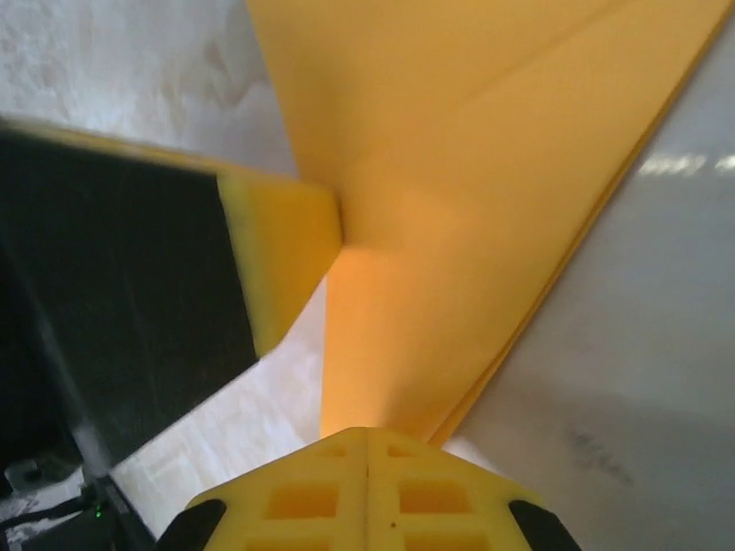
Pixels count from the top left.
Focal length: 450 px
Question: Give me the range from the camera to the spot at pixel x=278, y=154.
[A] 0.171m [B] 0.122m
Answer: B

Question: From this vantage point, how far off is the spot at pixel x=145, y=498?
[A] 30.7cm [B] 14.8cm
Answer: A

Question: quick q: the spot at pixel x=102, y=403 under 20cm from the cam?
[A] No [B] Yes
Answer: B

